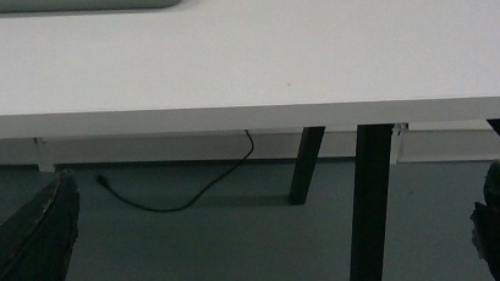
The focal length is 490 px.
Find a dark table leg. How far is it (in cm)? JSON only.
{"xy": [374, 138], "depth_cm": 57.4}
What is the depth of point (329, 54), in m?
0.394
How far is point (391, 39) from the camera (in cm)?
41.5
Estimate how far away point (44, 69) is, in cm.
37.4
